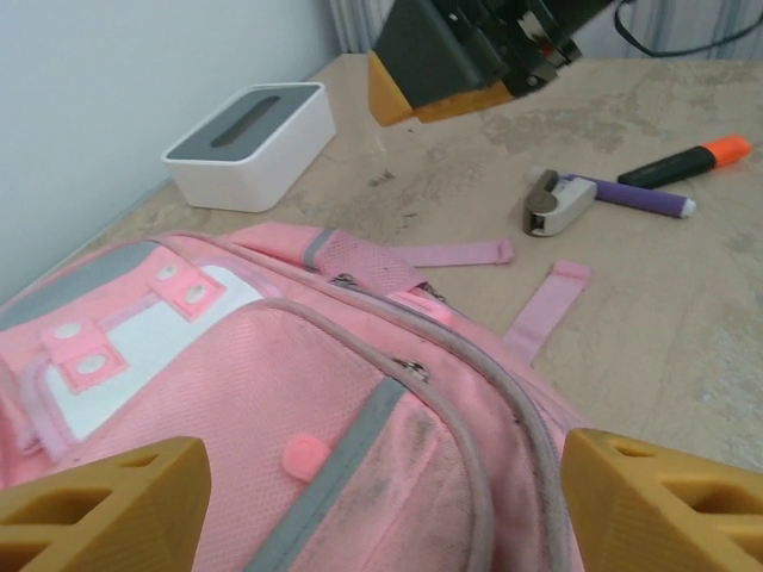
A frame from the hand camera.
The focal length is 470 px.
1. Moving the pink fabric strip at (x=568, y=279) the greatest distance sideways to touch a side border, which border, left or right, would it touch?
left
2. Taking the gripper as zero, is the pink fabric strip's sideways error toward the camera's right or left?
right
